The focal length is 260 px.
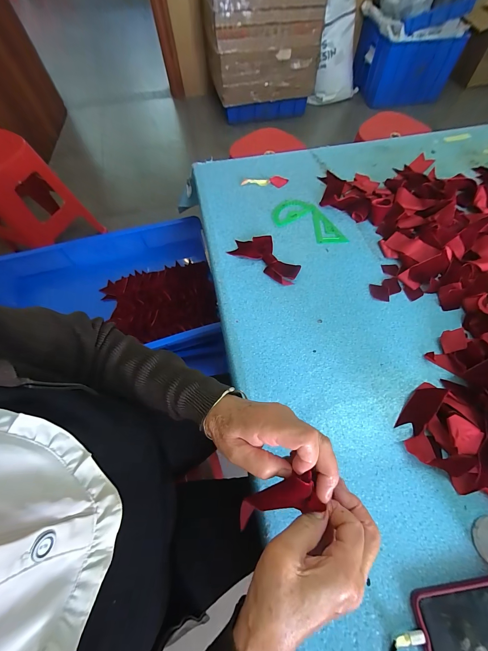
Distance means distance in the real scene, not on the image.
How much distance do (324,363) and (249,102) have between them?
2179 millimetres

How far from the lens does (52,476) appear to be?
0.616ft

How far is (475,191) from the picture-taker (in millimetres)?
544

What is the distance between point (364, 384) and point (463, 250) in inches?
13.97

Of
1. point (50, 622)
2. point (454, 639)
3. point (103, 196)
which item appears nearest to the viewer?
point (50, 622)

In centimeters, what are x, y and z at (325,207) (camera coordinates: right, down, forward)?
(18.5, -25.4, 59.2)

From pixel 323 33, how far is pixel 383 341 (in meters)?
2.167

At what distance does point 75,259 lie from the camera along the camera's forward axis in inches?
31.49

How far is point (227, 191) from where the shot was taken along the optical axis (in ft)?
2.076

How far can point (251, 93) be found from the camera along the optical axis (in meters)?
1.882

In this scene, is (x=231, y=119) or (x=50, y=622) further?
(x=231, y=119)

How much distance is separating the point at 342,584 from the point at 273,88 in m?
2.478

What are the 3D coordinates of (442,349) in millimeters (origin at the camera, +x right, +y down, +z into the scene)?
(342, 45, 420)

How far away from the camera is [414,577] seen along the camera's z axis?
28.3 cm

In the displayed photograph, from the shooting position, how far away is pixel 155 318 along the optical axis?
2.362 ft

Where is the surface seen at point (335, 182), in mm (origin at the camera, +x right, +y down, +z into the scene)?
(213, -316, 610)

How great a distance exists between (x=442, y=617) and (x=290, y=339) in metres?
0.390

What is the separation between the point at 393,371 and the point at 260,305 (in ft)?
0.837

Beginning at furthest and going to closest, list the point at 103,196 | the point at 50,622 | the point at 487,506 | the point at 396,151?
the point at 103,196
the point at 396,151
the point at 487,506
the point at 50,622

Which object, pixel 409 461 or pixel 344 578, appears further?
pixel 409 461

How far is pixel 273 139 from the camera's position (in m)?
1.186

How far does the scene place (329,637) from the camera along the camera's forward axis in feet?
0.863
